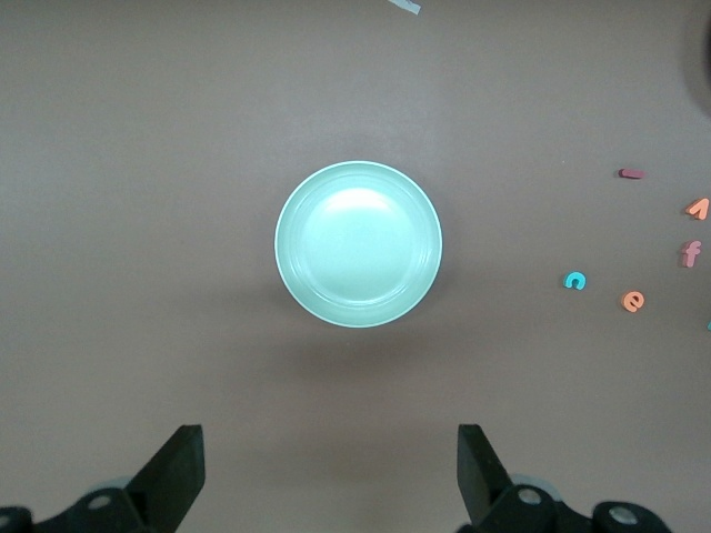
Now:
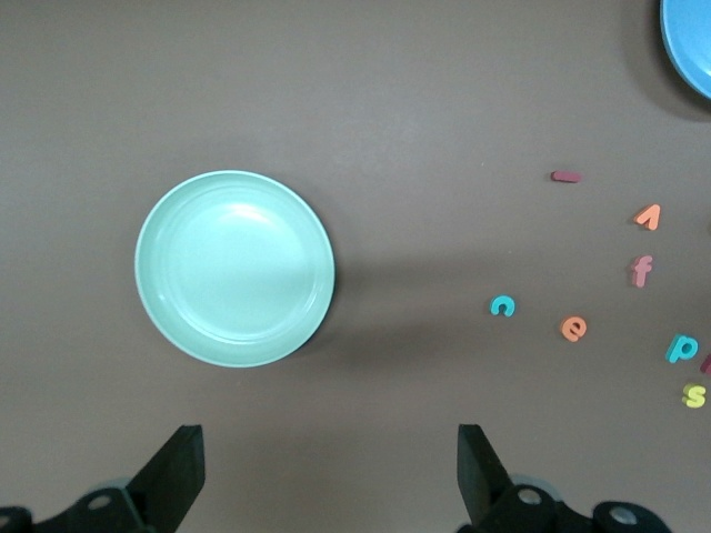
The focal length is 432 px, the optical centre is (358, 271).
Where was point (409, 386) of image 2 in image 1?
[493, 349]
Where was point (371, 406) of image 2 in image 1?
[460, 365]
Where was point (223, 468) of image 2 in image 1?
[330, 417]
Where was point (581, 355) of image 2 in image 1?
[638, 325]
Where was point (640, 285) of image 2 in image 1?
[690, 266]
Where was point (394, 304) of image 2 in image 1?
[485, 278]
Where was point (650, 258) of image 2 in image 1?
[699, 243]
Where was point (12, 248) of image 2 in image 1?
[164, 223]
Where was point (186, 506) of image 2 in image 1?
on the gripper
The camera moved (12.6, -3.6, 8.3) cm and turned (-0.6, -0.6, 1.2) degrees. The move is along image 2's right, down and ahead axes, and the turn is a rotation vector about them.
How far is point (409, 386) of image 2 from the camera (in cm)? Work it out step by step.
Match in image 1: (493, 349)
Lens distortion: small
Without the rotation = (493, 349) rotated by (0.6, 0.6, -1.2) degrees = (499, 342)
Disparity in x = 499 - 409 = 90 px
Pixels from centre = 499 - 358 = 141 px
Depth = (focal length × move right - pixels from centre × move ahead) / disparity = (432 × 12.6 - 141 × 8.3) / 90 = (5443.2 - 1170.3) / 90 = 4272.9 / 90 = 47.5 cm
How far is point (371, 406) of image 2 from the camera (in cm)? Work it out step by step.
Match in image 1: (460, 365)
Lens distortion: small
Without the rotation = (460, 365) rotated by (0.6, 0.6, -1.2) degrees = (466, 358)
Disparity in x = 466 - 371 = 95 px
Pixels from centre = 466 - 358 = 108 px
Depth = (focal length × move right - pixels from centre × move ahead) / disparity = (432 × 12.6 - 108 × 8.3) / 95 = (5443.2 - 896.4) / 95 = 4546.8 / 95 = 47.9 cm
